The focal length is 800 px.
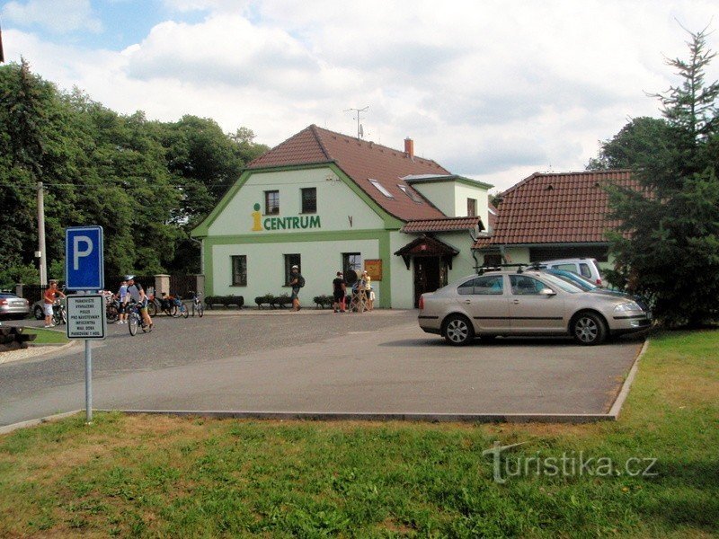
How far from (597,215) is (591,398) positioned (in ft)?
85.9

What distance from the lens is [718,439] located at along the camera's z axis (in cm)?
679

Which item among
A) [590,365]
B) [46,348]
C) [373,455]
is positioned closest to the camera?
[373,455]

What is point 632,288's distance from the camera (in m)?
18.1

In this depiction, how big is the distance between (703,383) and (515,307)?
22.3ft

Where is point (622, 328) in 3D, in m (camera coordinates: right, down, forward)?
(5.07, 1.13, 15.40)

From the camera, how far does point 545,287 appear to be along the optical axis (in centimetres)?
1623

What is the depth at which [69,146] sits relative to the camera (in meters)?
48.6

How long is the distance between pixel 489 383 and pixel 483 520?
212 inches

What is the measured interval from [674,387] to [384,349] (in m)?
7.94

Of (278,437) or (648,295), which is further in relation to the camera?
(648,295)

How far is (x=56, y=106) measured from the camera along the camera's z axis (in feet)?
157

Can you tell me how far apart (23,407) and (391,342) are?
917 cm

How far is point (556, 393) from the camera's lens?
31.3 feet

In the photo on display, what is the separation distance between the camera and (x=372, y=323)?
26047 millimetres

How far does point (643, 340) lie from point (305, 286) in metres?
25.3

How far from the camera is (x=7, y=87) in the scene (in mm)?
43781

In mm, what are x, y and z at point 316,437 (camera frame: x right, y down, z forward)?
(-406, 1596, 7605)

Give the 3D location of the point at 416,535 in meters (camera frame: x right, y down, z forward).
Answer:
(0.38, 1.79, 5.37)

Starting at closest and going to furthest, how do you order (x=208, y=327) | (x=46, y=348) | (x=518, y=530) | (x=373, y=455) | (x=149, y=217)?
(x=518, y=530)
(x=373, y=455)
(x=46, y=348)
(x=208, y=327)
(x=149, y=217)

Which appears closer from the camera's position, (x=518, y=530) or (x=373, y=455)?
(x=518, y=530)

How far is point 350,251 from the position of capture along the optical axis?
126 feet

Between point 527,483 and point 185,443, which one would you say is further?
point 185,443
